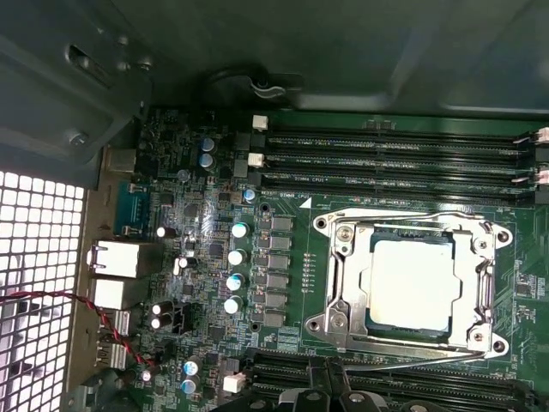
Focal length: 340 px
**Is point column 509, row 287 more than 9.6 centimetres from where the picture was taken?**
yes

**What is the depth value of point column 106, row 246? Round it. Don't use digits.**
seventeen centimetres

**Depth estimate for the cpu cover at column 345, row 275, please. Round it. Don't use digits.**
eighteen centimetres

**From where this photo was taken, how far away is point column 28, row 79? Round it. Don't use digits.**
eleven centimetres

**Which object lies further away from the lens, point column 81, row 68 or point column 315, row 190?**
point column 315, row 190

**Tell me how far into the scene the green motherboard at column 207, row 207 sits, measured from the camera. Round it. Don't use digits.**
twenty centimetres

**the camera and point column 491, row 124 more than 10 centimetres apart?**
yes

**Calculate the distance from point column 431, row 224 to the green motherboard at column 207, row 207. Round it. Don't use digits.**
twelve centimetres

